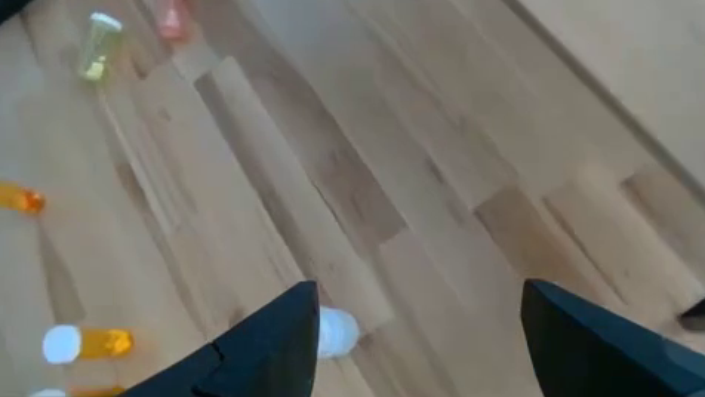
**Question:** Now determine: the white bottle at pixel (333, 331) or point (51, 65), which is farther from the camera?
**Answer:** point (51, 65)

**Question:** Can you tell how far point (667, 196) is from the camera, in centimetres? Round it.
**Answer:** approximately 31 centimetres

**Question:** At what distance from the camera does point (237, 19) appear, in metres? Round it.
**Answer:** approximately 0.45 metres

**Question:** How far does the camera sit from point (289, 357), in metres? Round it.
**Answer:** approximately 0.08 metres

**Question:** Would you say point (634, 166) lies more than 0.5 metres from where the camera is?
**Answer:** nope

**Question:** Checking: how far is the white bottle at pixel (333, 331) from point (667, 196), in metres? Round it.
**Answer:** approximately 0.25 metres

